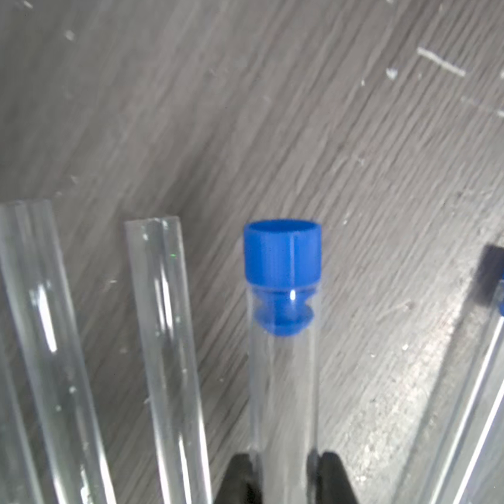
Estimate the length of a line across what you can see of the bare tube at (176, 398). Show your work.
Real size ≈ 1.6 cm
Edges: (150, 402), (199, 395)
Size in pixels = √((199 - 150)² + (402 - 395)²) = 49 px
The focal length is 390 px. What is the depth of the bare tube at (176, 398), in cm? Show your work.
Depth = focal length × real size / size in pixels = 390 × 1.6 / 49 = 12.7 cm
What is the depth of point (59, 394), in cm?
12.7
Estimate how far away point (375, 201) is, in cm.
12.4
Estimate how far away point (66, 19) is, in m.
0.12
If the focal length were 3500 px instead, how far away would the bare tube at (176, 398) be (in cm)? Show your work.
Depth = focal length × real size / size in pixels = 3500 × 1.6 / 49 = 114.3 cm
